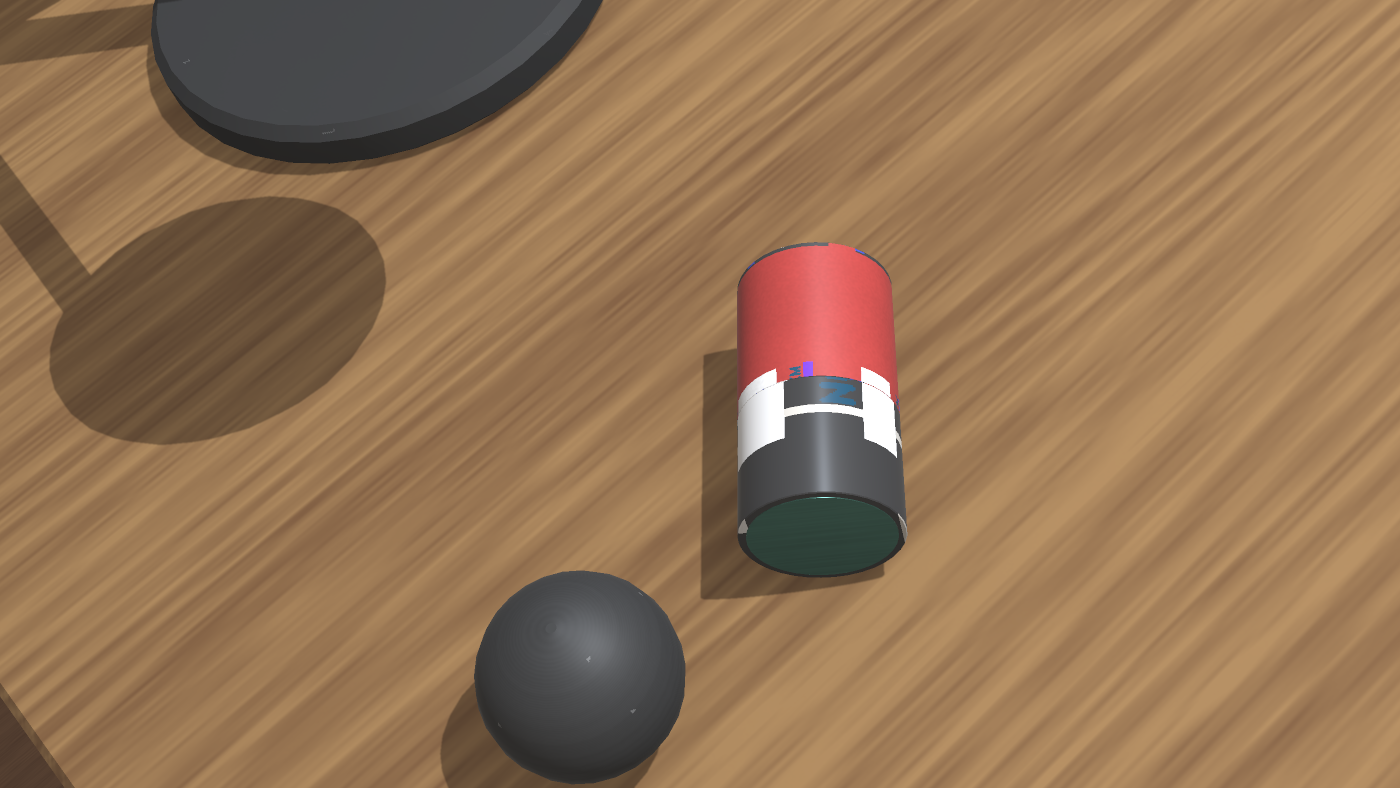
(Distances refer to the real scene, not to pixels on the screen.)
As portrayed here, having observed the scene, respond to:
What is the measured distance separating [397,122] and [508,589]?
134 millimetres

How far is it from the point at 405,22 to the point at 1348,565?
0.268m

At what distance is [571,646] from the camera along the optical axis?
1.062ft

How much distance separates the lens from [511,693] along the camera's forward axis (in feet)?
1.068

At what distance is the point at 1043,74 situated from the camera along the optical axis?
429 millimetres

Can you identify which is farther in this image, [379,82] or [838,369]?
[379,82]

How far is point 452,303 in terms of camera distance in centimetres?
42.9

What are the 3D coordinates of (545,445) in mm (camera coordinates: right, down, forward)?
(-34, 11, 399)

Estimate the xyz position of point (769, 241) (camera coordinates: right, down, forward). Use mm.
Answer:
(16, -35, 419)

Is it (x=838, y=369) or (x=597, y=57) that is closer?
(x=838, y=369)

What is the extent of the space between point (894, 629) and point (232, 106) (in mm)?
226

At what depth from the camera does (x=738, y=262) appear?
16.42 inches

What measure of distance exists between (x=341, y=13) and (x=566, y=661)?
224 mm

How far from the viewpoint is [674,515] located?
0.382 meters

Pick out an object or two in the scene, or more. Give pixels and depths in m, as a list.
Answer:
- ball (580, 677): 0.322 m

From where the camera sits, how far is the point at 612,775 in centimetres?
33.4

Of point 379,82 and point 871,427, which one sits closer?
point 871,427

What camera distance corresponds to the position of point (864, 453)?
0.345 m
